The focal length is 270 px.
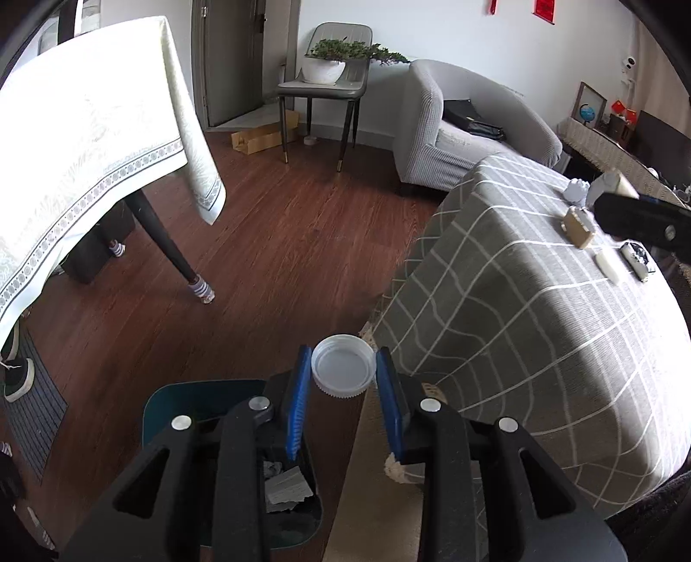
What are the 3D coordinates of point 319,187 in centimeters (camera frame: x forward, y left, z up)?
(114.2, 10.8, 44.8)

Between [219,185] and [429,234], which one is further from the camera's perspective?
[219,185]

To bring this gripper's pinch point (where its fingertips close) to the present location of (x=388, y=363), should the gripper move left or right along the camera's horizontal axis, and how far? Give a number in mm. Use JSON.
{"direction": "right", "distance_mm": 19}

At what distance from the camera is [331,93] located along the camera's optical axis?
97.3 centimetres

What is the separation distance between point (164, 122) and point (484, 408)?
0.534 metres

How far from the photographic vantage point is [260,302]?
72.2 cm

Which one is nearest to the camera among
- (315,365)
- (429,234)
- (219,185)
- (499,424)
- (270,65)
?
(499,424)

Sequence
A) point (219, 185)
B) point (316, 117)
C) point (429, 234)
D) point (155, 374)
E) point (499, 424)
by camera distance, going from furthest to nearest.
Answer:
point (316, 117) > point (155, 374) > point (219, 185) > point (429, 234) > point (499, 424)

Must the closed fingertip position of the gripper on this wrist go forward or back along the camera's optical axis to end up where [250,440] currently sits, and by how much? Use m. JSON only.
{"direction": "back", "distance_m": 0.071}

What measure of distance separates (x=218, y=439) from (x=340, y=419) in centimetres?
54.3

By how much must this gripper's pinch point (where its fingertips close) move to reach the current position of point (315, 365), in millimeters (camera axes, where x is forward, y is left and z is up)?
(-13, 12, -1)

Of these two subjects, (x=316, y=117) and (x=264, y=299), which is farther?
(x=316, y=117)

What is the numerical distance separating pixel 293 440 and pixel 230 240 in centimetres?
91.4

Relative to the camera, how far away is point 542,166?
322 mm

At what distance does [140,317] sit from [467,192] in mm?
870

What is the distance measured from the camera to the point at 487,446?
0.060 m

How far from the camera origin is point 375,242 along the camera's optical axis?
0.928m

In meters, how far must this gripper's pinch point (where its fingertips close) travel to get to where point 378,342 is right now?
0.167

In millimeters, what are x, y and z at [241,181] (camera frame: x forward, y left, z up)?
(1140, 490, 502)

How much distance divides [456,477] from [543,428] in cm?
11.3

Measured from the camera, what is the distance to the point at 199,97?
4.840ft

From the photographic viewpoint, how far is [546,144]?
0.771 meters

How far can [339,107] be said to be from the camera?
54.60 inches

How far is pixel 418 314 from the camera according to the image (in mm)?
238

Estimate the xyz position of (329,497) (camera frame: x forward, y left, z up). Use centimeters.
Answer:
(42.5, 2.8, -43.9)

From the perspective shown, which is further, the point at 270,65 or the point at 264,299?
the point at 270,65

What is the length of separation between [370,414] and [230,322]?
431mm
